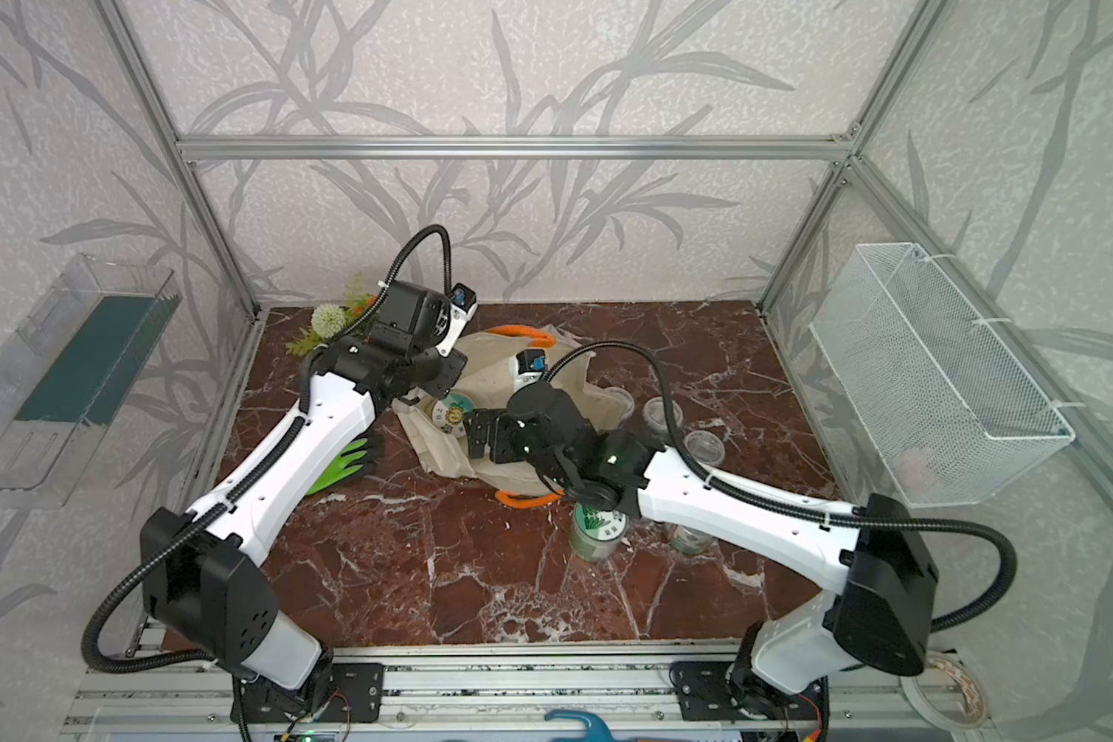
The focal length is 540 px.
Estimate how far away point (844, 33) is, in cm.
84.3
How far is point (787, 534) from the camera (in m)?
0.46
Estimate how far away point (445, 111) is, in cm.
93.3
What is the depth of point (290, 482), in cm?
47.1
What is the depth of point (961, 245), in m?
0.78
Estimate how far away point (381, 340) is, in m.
0.61
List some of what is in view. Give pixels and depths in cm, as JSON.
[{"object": "white wire mesh basket", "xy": [971, 428], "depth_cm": 61.5}]
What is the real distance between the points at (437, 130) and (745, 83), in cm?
52.4
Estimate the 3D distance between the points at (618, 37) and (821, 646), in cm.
85.1
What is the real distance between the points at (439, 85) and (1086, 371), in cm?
93.7
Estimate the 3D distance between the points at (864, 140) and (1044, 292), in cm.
40.1
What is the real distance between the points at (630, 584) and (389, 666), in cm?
38.0
